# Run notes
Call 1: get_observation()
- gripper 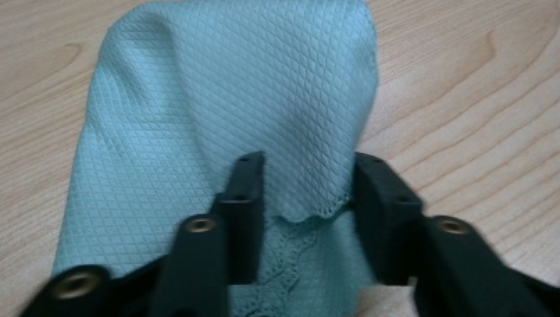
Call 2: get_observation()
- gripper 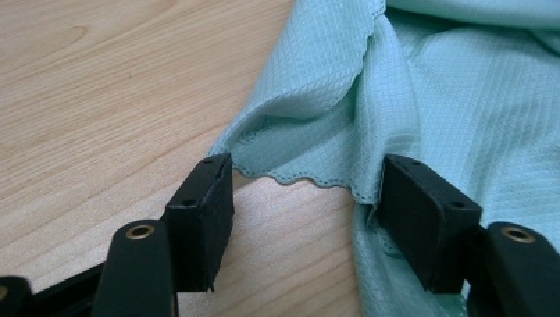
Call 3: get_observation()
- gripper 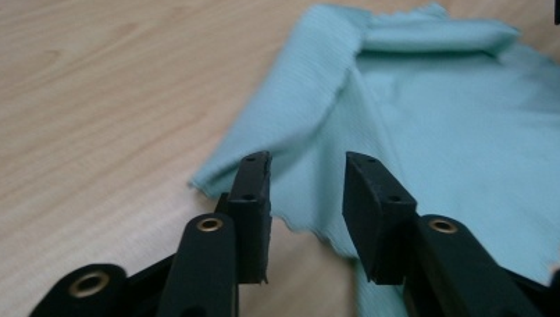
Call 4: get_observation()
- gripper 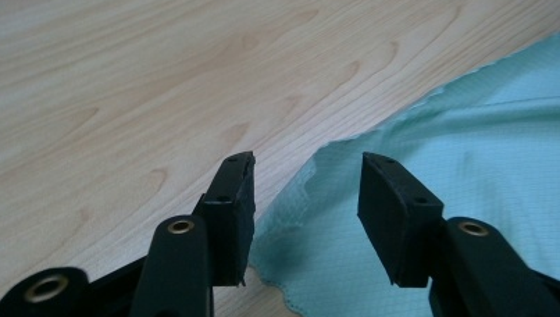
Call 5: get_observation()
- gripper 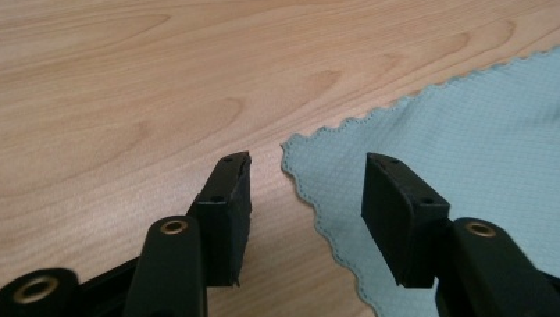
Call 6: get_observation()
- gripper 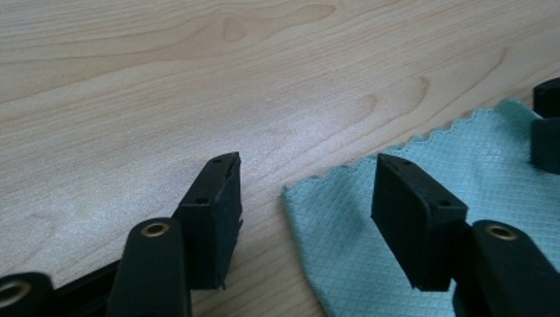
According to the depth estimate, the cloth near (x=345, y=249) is nine centimetres from the camera.
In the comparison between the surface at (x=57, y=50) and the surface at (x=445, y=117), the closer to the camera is the surface at (x=57, y=50).
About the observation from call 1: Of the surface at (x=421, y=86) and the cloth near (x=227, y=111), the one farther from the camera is the surface at (x=421, y=86).
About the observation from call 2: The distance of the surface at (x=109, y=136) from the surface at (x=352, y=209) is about ten centimetres.
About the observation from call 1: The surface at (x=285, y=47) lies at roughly nine centimetres from the camera.
